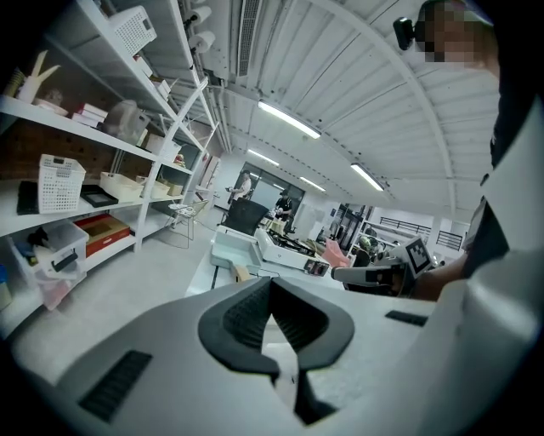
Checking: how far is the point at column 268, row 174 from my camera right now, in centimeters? 444.7
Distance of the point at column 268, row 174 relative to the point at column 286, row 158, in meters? 0.864
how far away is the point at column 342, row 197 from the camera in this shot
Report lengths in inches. 171.9
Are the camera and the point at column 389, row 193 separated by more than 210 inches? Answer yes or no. No.
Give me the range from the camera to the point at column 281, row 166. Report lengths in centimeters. 433.8
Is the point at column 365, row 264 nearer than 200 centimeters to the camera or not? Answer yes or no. No.
